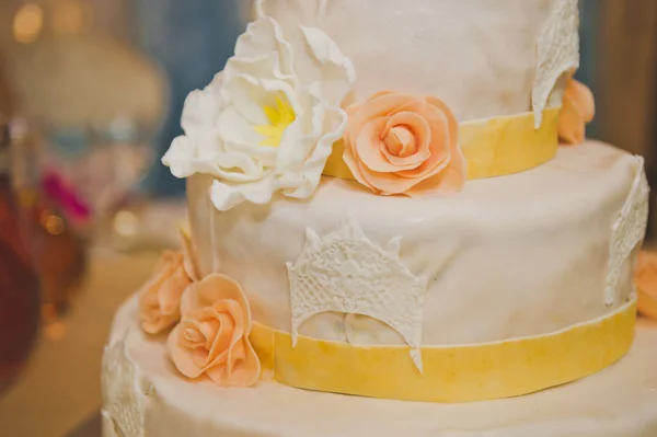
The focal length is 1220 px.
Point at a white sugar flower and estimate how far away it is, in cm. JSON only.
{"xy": [265, 116], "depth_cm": 63.8}
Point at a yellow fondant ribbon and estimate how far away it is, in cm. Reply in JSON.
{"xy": [450, 363], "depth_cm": 60.6}
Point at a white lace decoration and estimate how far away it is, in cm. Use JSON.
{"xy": [357, 283], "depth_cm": 60.0}
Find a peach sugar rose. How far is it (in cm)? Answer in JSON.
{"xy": [404, 146], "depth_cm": 60.6}
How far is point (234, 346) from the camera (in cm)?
63.4
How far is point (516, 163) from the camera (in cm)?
65.0
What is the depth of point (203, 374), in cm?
64.7
